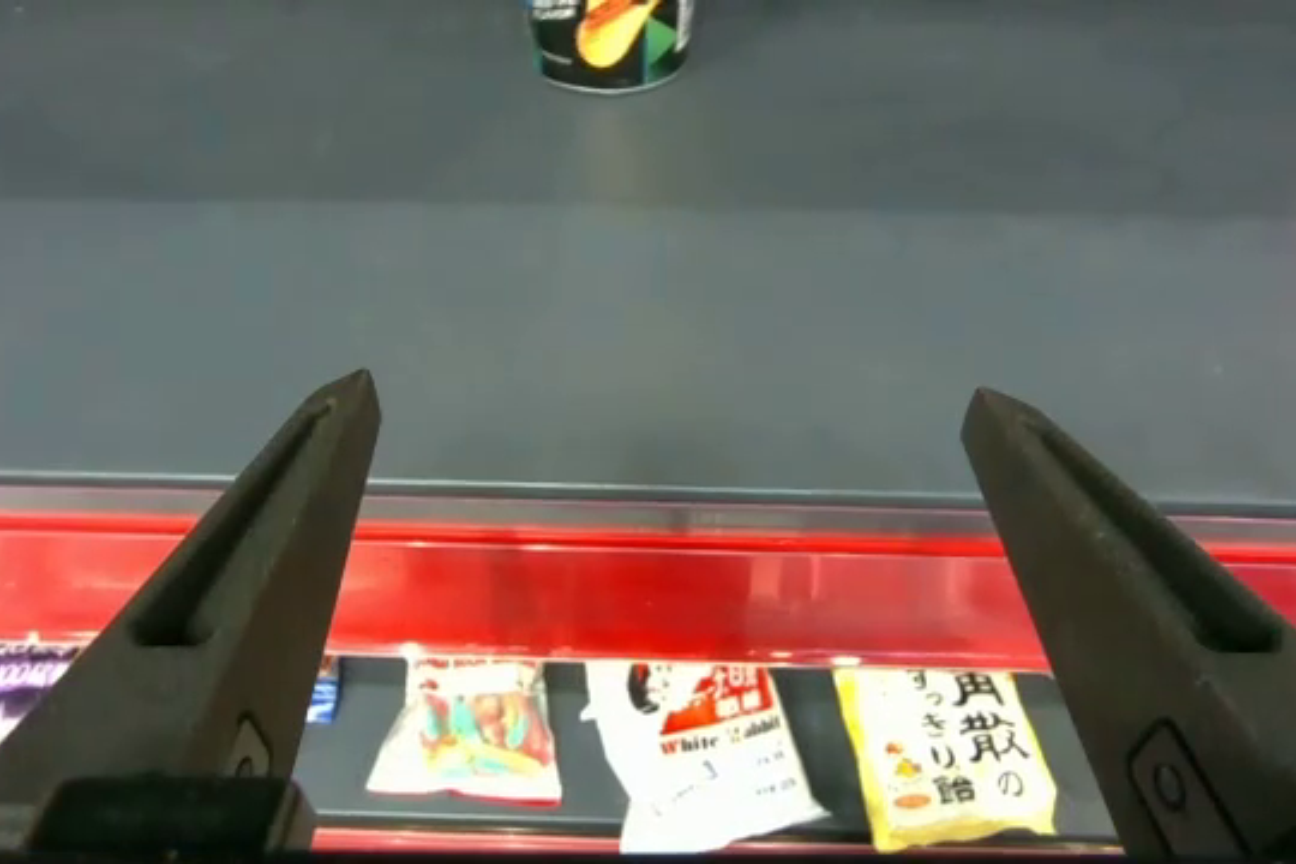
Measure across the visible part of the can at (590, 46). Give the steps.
Real span ≈ 5.3 cm
Opposite edges: (536, 46), (687, 46)
Span in pixels = 687 - 536 = 151 px
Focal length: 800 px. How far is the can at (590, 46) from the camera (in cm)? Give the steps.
Distance from the camera = focal length * real span / span in pixels = 800 * 5.3 / 151 = 28.1 cm
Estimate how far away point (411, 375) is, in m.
0.195
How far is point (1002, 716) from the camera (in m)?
0.480
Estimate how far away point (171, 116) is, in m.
0.274
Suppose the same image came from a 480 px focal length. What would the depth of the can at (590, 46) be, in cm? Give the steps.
Distance from the camera = focal length * real span / span in pixels = 480 * 5.3 / 151 = 16.8 cm
